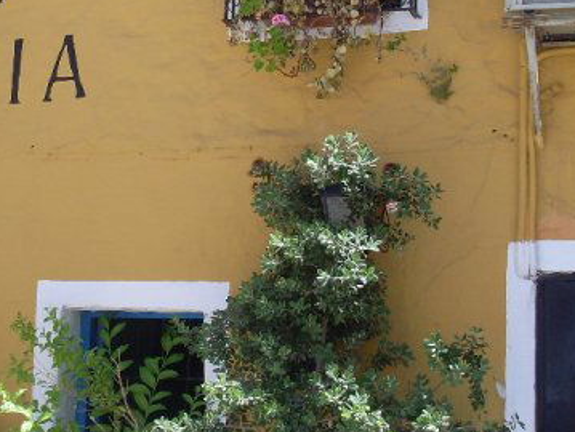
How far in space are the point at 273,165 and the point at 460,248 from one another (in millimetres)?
1010

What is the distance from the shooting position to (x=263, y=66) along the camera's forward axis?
6.66 m

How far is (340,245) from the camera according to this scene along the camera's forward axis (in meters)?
5.69

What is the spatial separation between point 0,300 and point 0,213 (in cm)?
49

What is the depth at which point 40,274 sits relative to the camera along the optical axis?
6975 mm

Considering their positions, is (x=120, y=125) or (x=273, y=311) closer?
(x=273, y=311)

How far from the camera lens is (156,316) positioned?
690 centimetres

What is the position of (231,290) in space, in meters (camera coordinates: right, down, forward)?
(-0.29, 0.39, 6.61)

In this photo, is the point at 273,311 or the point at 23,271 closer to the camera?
the point at 273,311

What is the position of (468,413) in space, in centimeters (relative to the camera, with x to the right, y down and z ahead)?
(86, 94, 615)

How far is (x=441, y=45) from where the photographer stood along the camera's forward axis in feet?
21.3

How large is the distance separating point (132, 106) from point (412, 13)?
164 centimetres

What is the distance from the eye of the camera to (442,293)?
248 inches

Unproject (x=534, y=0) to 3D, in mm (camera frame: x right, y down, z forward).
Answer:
(1147, -1003, 5901)

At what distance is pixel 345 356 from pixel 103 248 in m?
1.62

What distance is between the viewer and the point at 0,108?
23.7 ft

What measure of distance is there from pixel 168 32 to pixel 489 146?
6.24 ft

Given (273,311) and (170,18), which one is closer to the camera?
(273,311)

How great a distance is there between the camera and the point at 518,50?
635 cm

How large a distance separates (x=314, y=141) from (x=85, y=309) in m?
1.57

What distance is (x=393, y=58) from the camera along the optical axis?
258 inches
